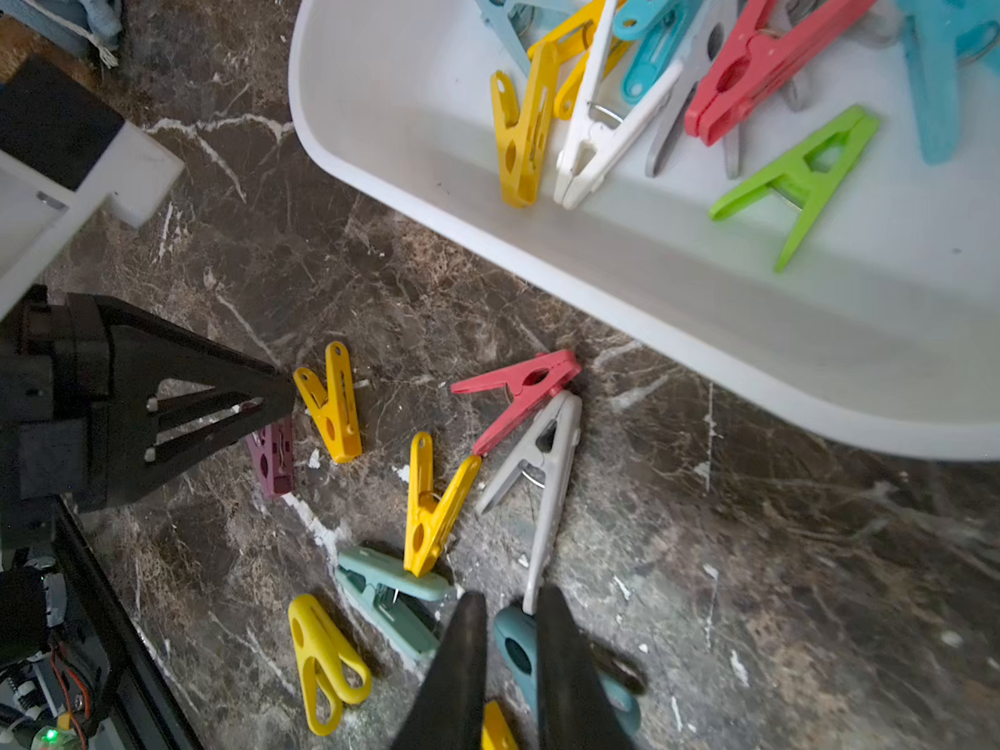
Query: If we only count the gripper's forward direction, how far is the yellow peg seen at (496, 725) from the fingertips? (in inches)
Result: 1.1 inches.
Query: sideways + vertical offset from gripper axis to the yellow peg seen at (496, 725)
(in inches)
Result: Left by 0.2 inches, then down by 4.1 inches.
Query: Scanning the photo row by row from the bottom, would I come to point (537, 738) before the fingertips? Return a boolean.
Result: True.
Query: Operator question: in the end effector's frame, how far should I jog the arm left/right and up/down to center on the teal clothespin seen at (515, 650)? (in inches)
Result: Right by 0.1 inches, then down by 2.9 inches.
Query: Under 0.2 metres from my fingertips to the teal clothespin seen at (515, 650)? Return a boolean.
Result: True
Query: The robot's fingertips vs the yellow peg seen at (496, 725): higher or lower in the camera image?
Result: Higher.
